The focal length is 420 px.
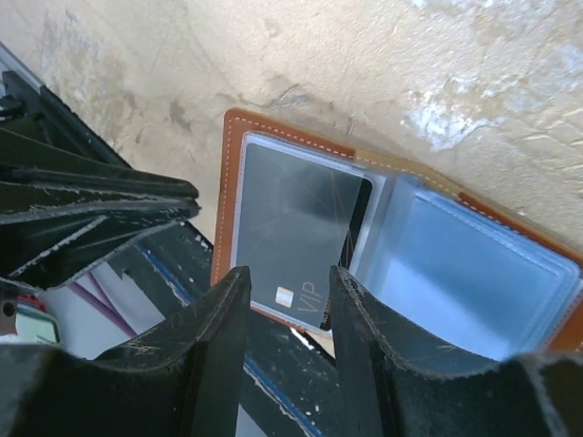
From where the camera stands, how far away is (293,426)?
0.269 metres

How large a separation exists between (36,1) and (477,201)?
37.0cm

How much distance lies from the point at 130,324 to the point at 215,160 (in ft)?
0.852

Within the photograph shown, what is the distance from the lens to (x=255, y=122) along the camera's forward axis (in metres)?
0.167

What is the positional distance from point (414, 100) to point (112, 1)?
211 millimetres

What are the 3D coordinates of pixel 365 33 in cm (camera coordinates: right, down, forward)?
(2.7, -6.8, 15.2)

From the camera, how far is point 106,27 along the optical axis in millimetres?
273

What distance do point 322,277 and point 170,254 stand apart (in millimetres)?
170

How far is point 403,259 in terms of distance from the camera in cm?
16.0

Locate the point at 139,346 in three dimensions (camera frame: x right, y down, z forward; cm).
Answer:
(-2.8, 2.4, 7.7)

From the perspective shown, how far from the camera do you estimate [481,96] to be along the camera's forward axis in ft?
0.436

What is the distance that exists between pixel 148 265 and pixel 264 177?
0.209 meters

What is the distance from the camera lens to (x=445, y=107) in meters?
0.142

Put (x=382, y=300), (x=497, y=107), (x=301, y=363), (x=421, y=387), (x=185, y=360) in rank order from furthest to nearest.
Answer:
(x=301, y=363) > (x=382, y=300) > (x=497, y=107) > (x=185, y=360) > (x=421, y=387)

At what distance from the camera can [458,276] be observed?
5.68 inches

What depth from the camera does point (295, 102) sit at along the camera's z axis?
18.6 cm

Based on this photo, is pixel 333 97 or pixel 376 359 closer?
pixel 376 359

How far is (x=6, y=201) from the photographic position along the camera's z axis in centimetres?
14.0

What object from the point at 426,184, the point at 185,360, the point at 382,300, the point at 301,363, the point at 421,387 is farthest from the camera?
the point at 301,363

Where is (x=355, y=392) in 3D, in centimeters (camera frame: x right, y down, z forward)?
(1.4, 3.8, 9.0)

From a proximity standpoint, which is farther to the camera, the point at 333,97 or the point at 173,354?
the point at 333,97

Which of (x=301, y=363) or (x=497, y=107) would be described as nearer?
(x=497, y=107)

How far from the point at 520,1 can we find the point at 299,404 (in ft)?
0.784
